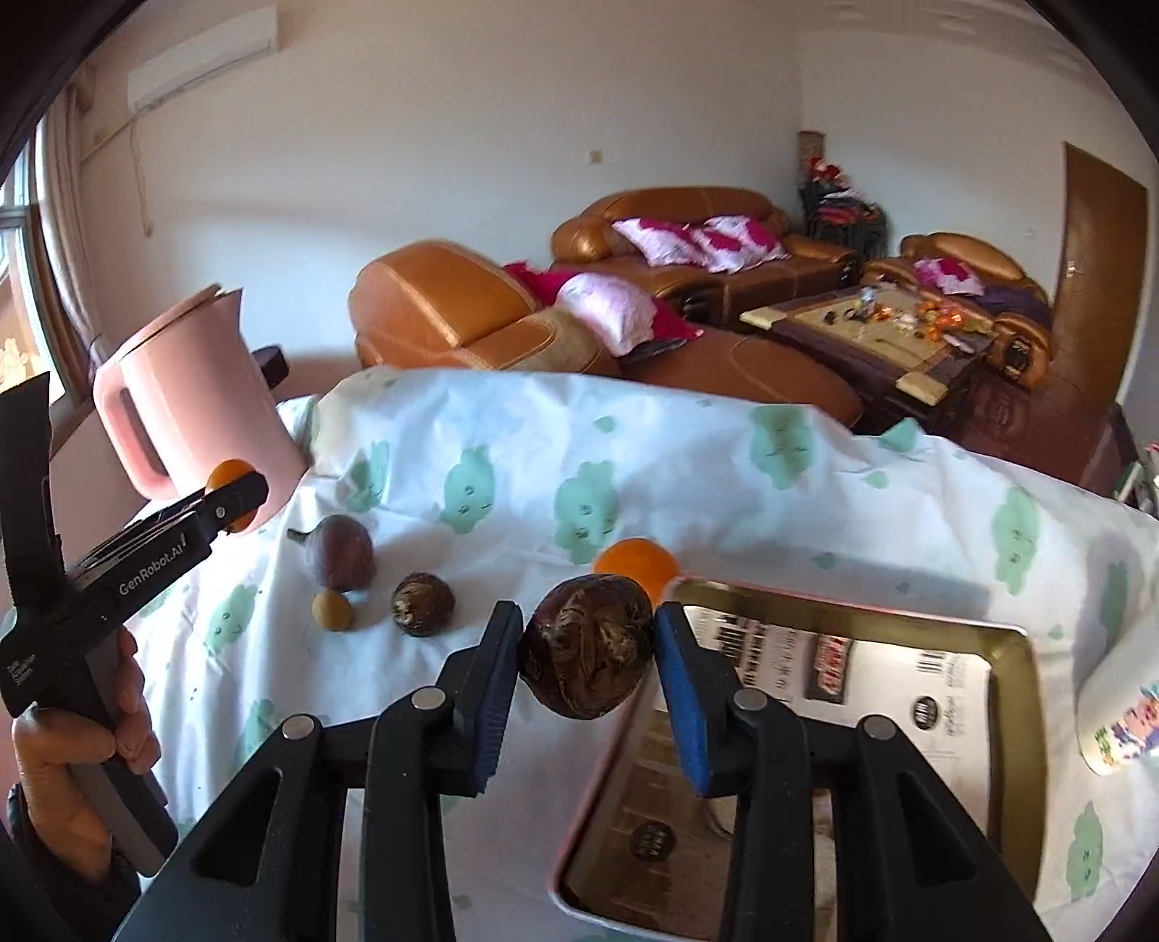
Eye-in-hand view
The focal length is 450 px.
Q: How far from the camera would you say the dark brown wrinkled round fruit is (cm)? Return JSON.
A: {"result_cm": 10.1}
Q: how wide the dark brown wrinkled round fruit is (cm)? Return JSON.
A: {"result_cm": 3.2}
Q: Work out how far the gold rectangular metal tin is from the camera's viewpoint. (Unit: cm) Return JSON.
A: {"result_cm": 17.5}
